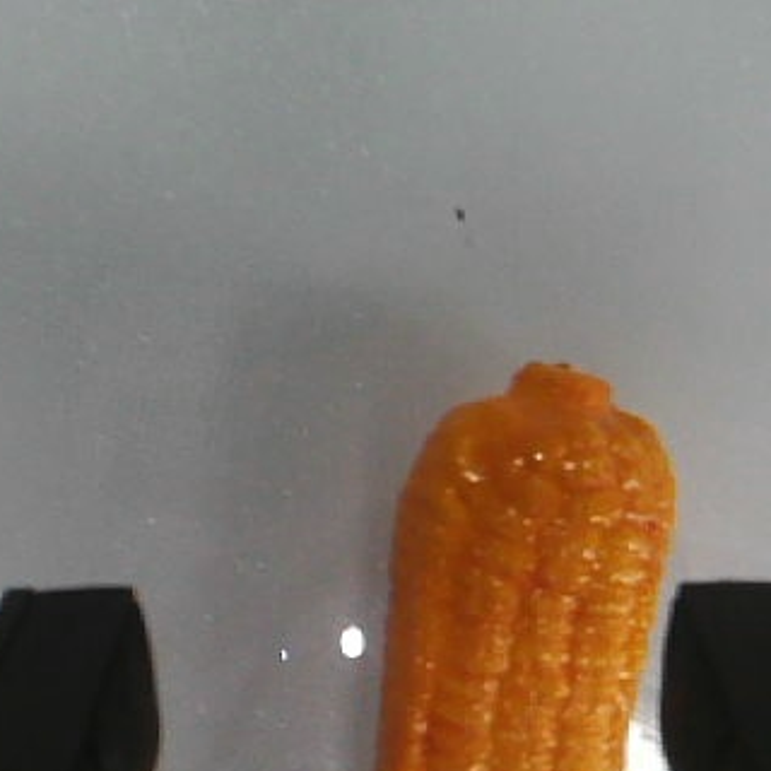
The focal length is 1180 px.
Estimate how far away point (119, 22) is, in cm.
23.8
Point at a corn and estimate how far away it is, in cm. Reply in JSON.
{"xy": [540, 492], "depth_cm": 18.8}
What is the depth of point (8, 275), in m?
0.24
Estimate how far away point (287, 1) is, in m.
0.24
